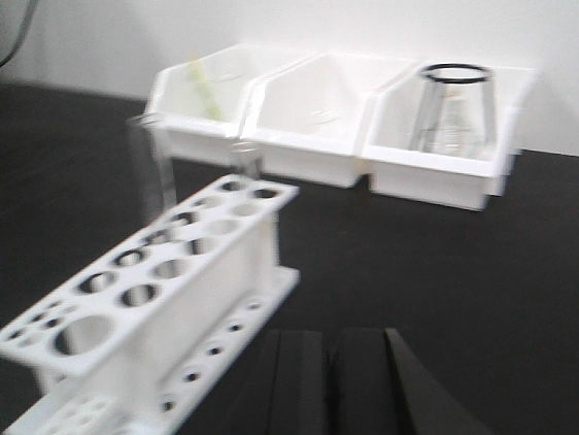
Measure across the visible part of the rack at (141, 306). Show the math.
Real size ≈ 11.8 cm
Endpoints: (89, 264), (223, 373)
Apparent size = √((223 - 89)² + (373 - 264)²) = 173 px
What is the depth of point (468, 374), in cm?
38.4
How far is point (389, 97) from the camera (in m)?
0.597
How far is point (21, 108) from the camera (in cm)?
102.8
